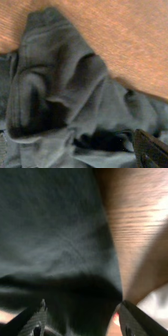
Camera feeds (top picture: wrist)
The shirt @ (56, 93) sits 0.06 meters from the gripper's fingertips.
